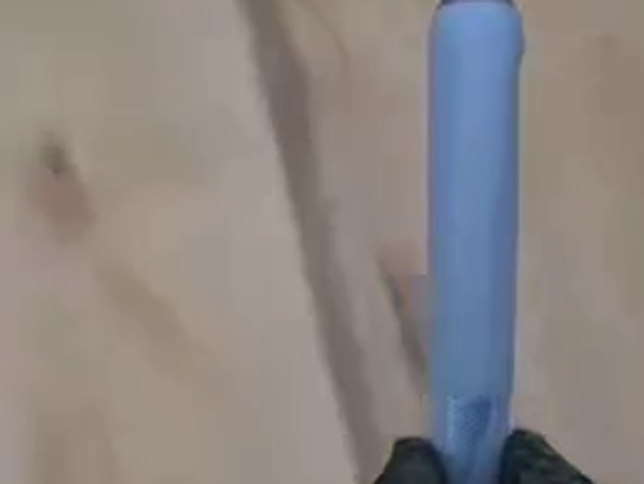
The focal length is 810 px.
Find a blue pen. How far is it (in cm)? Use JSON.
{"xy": [475, 203], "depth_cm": 9.9}
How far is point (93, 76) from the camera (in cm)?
19.8
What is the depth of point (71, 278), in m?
0.182
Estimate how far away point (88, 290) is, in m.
0.181
